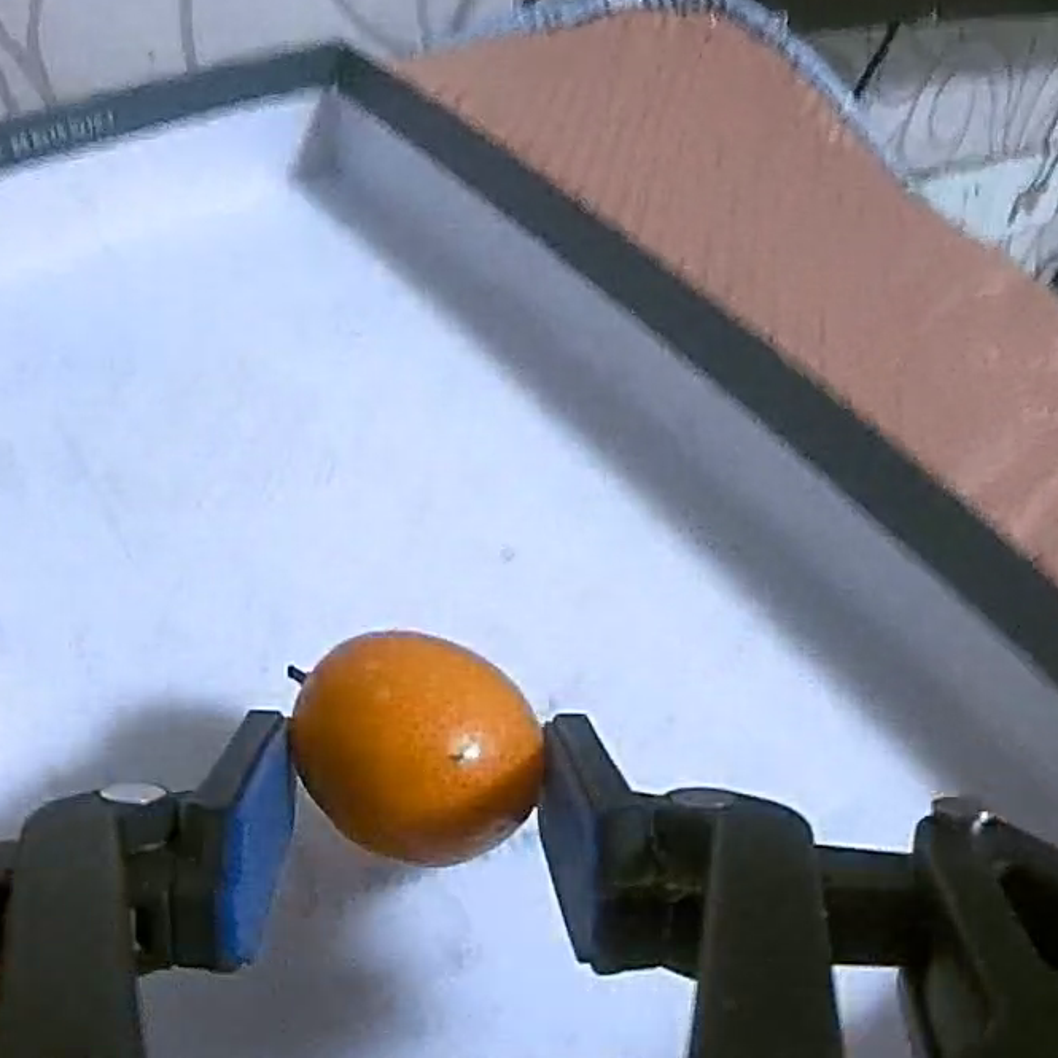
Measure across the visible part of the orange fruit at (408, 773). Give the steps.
Actual size: about 2.8 cm
Endpoints: (382, 853), (452, 643)
Apparent size = sqrt((452 - 382)^2 + (853 - 643)^2) = 221 px
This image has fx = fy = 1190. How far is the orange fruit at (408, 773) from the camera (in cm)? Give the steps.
Distance = focal length * actual size / apparent size = 1190 * 2.8 / 221 = 15.1 cm
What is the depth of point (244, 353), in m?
0.284
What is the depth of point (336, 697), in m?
0.146
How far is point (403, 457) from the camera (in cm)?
26.4
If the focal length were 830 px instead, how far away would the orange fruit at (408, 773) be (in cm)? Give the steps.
Distance = focal length * actual size / apparent size = 830 * 2.8 / 221 = 10.5 cm
